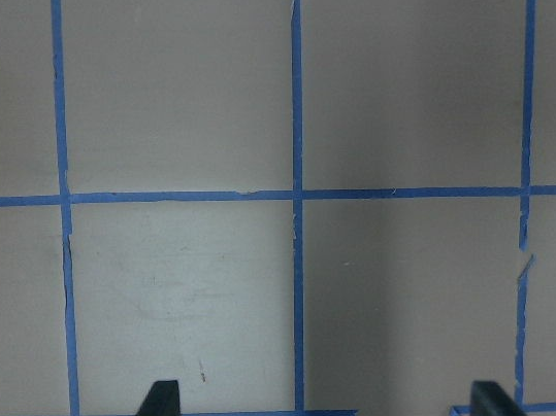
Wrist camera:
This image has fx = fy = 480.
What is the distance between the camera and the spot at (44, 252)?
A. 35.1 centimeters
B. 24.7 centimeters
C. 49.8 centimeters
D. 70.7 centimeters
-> C. 49.8 centimeters
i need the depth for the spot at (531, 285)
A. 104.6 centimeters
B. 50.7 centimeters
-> B. 50.7 centimeters
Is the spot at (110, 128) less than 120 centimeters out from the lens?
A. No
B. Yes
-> B. Yes
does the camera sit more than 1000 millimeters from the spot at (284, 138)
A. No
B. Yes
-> A. No
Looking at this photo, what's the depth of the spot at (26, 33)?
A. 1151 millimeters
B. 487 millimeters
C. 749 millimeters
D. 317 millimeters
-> B. 487 millimeters
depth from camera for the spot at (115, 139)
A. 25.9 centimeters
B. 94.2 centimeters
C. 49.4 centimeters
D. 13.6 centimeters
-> C. 49.4 centimeters
